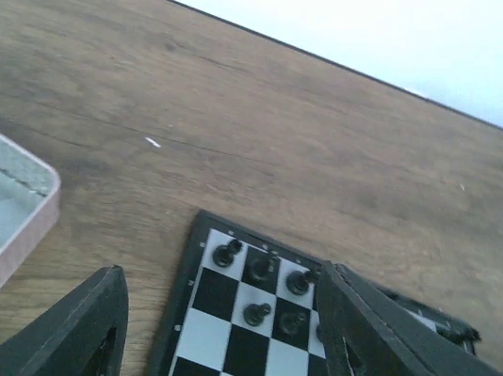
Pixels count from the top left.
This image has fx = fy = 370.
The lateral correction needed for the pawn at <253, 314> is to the right.
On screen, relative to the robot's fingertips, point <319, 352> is lower.
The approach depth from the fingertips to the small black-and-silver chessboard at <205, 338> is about 10 cm.
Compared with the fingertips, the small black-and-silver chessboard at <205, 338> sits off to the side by 1 cm left.
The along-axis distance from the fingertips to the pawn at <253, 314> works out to 12 cm.
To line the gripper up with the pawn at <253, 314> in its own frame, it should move 2 cm right and 15 cm down.
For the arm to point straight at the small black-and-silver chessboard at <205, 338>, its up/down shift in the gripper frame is 15 cm down.
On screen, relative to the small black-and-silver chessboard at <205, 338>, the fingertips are higher.
